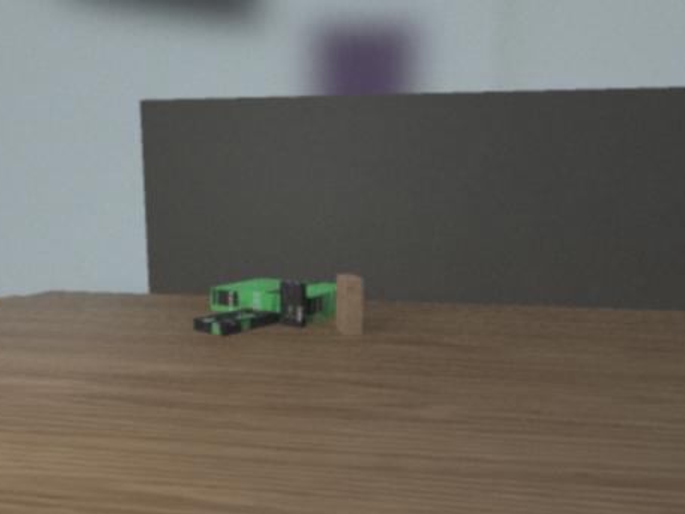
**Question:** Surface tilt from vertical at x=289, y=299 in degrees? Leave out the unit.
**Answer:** 0

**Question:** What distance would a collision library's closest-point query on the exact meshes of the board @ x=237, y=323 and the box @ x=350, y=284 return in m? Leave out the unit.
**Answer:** 0.069

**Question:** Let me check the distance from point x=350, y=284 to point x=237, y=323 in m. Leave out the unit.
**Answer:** 0.125

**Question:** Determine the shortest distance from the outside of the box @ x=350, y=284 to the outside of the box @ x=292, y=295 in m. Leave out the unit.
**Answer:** 0.033

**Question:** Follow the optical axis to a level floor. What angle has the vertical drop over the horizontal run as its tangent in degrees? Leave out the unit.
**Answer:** 4

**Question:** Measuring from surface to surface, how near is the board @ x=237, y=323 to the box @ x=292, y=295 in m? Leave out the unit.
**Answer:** 0.008

